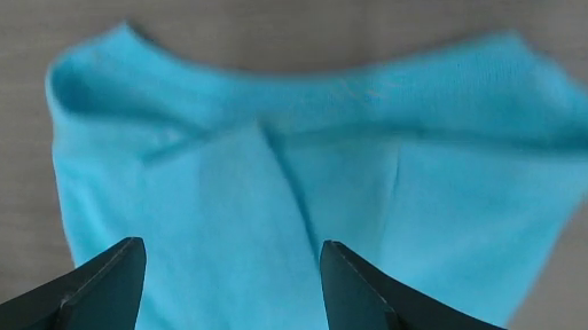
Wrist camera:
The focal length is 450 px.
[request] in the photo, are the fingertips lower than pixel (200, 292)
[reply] No.
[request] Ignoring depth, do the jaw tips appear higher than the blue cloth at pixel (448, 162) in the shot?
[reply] No.
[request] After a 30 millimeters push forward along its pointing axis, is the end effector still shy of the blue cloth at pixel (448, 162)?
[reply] Yes.
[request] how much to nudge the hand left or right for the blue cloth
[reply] 85 millimeters to the right.
